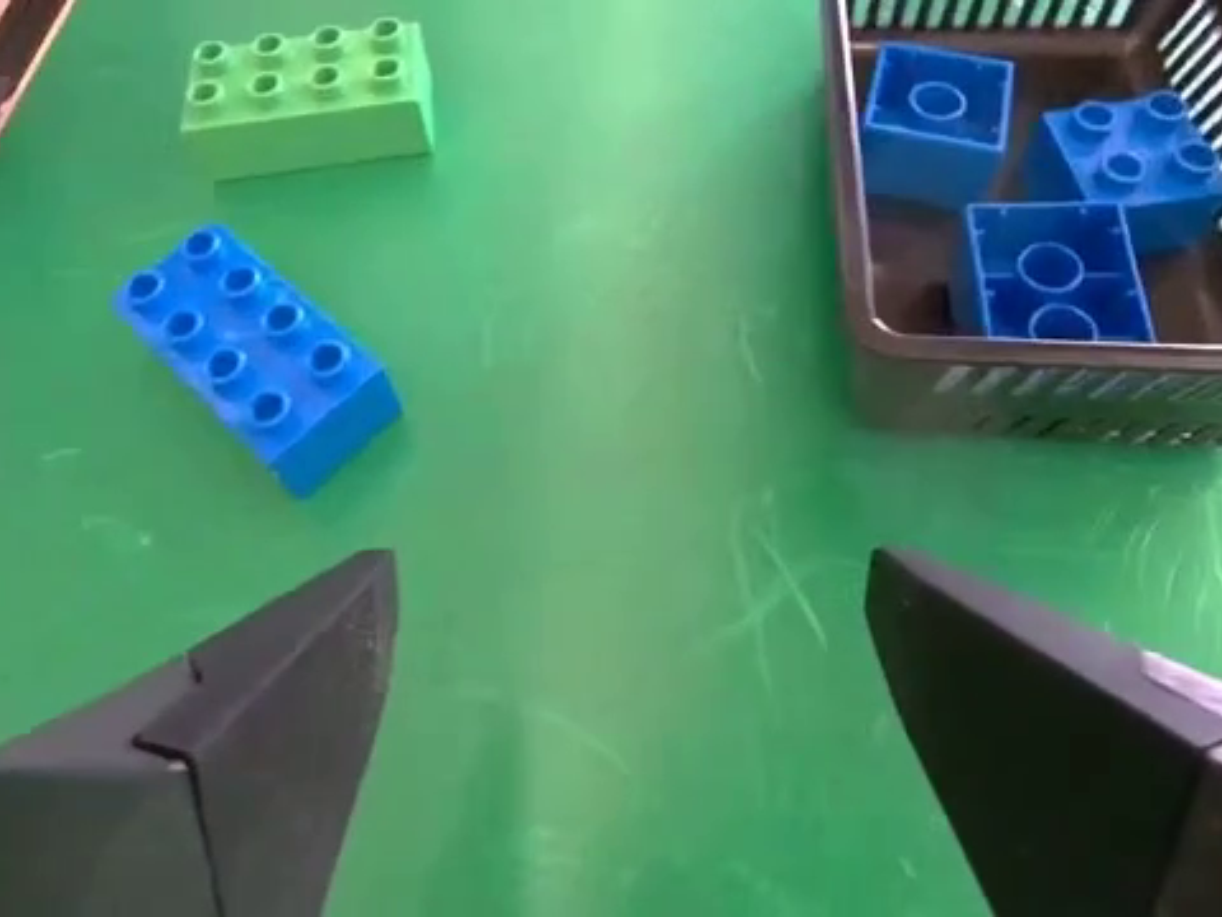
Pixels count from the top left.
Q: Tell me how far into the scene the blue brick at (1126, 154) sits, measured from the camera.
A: 18.4 cm
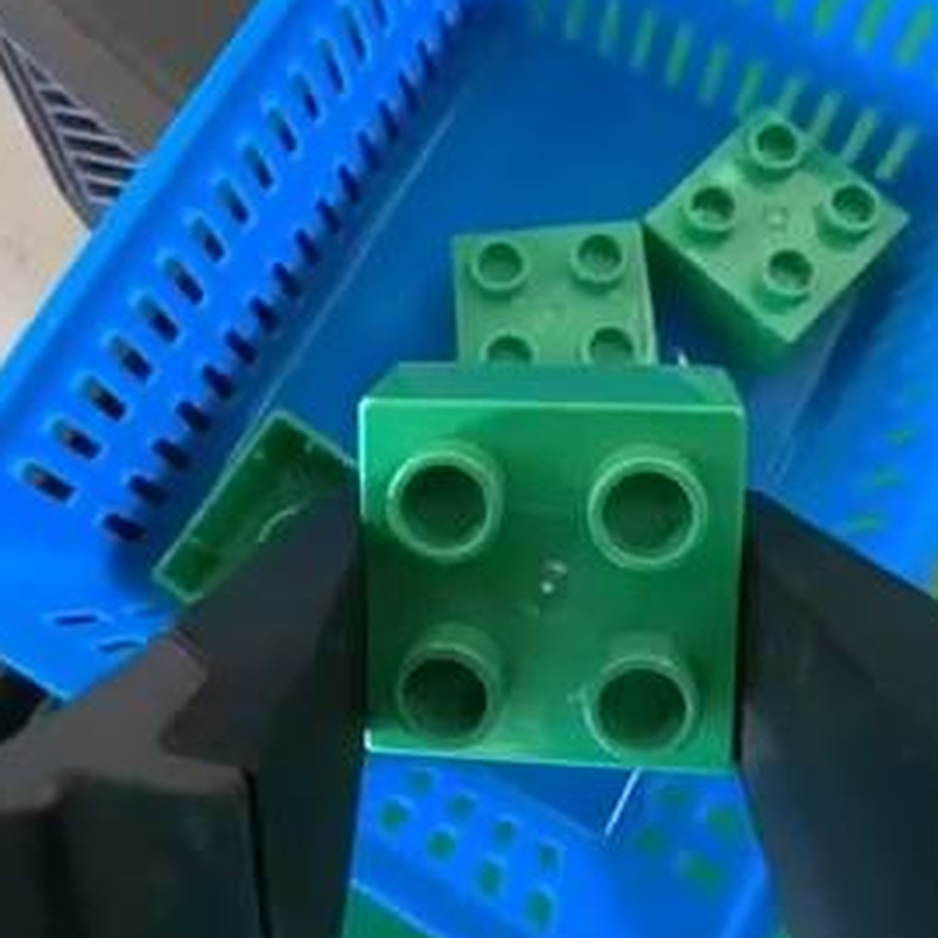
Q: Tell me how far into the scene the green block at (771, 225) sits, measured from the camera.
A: 18.0 cm
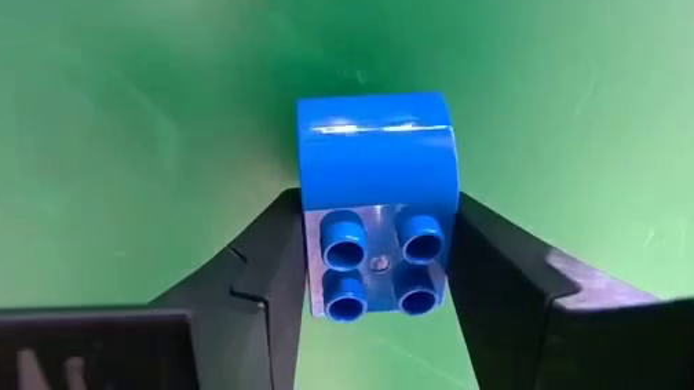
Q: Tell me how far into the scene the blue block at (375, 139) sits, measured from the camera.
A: 8.8 cm
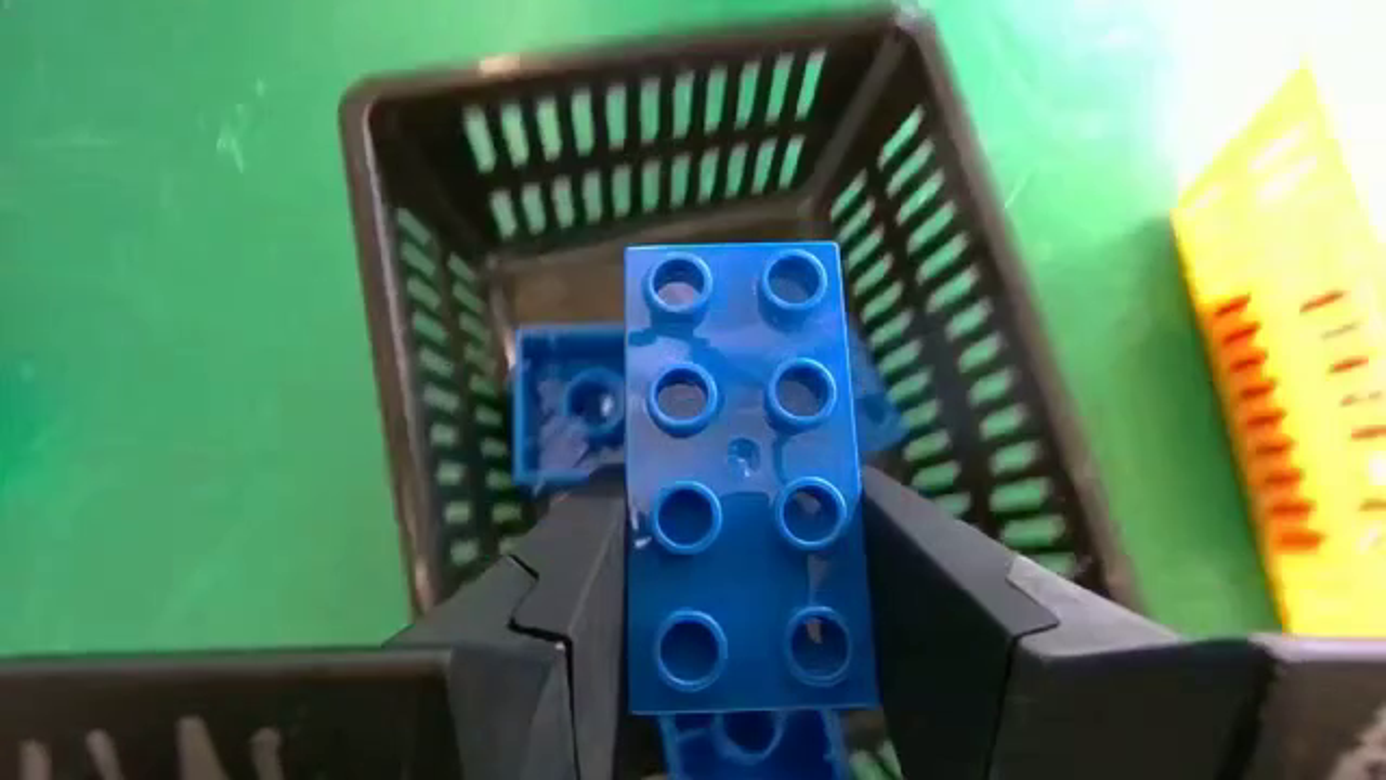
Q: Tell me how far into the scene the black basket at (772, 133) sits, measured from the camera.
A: 15.4 cm
